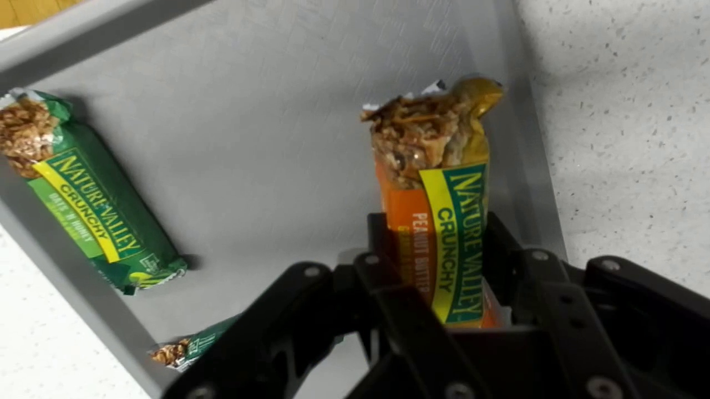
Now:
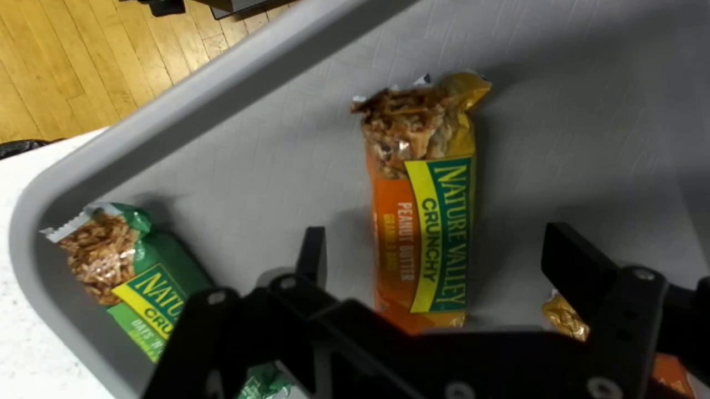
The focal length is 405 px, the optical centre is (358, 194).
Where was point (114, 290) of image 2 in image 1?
[34, 166]
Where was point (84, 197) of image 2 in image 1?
[10, 84]
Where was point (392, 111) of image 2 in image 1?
moved
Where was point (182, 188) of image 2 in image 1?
[102, 88]
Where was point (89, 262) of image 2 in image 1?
[13, 140]
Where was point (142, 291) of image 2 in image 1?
[58, 169]
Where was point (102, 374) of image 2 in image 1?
[23, 241]
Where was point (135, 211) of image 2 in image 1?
[56, 101]
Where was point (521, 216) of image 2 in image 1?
hidden
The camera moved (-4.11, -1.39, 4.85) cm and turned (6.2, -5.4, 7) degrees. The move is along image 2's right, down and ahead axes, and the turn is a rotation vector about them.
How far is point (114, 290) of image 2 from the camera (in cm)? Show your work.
Match in image 1: (34, 166)
Lens distortion: small
Without the rotation = (34, 166) rotated by (-6.2, 5.4, -7) degrees = (93, 245)
Shift in y = 245 - 290 = -45 px
Pixels from centre = 245 - 194 = 51 px
Depth = (focal length * move down - pixels from centre * move ahead) / shift = (405 * (-1.39) - 51 * 4.85) / (-45) = (-562.95 - 247.35) / (-45) = -810.3 / (-45) = 18.0 cm
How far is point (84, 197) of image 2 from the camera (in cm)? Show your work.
Match in image 1: (10, 84)
Lens distortion: small
Without the rotation = (10, 84) rotated by (-6.2, 5.4, -7) degrees = (69, 173)
Shift in y = 173 - 197 = -24 px
Pixels from centre = 173 - 194 = -21 px
Depth = (focal length * move down - pixels from centre * move ahead) / shift = (405 * (-1.39) - (-21) * 4.85) / (-24) = (-562.95 - (-101.85)) / (-24) = -461.1 / (-24) = 19.2 cm
